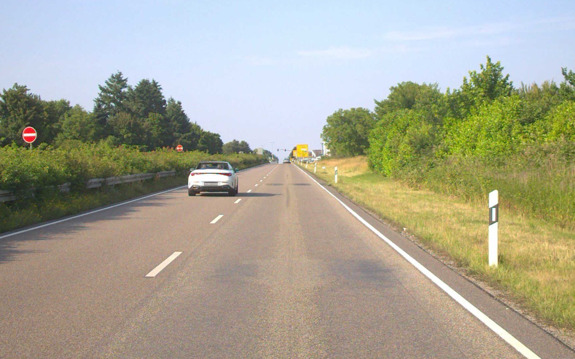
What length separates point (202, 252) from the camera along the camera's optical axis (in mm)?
18232

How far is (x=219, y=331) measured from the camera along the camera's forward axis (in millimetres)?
10115

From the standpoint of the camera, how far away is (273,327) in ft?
34.2

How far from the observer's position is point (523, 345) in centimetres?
947

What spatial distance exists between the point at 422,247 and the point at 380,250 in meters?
1.05

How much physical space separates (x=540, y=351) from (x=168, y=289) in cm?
538

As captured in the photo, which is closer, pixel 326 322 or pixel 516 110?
pixel 326 322

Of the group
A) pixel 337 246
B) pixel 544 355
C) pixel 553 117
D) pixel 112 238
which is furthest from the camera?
pixel 553 117

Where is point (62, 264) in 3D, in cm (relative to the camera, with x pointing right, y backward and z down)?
(-320, -1612, 120)

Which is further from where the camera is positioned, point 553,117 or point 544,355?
point 553,117

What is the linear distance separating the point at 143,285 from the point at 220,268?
7.73 ft

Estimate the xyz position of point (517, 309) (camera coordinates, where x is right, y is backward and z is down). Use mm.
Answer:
(2395, -11796, 1350)

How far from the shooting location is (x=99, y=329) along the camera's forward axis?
33.4 feet

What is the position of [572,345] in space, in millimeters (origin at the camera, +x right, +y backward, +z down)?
(2467, -9820, 1433)

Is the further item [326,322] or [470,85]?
[470,85]

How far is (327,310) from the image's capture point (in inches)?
451

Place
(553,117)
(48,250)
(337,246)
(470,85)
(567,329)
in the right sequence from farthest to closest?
(470,85), (553,117), (337,246), (48,250), (567,329)

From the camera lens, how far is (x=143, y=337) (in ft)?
31.7

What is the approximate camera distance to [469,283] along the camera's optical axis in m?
14.1

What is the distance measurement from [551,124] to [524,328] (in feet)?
136

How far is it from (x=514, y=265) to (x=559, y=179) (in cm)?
2093

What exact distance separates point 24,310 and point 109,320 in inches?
47.9

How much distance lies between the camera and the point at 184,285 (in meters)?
13.7
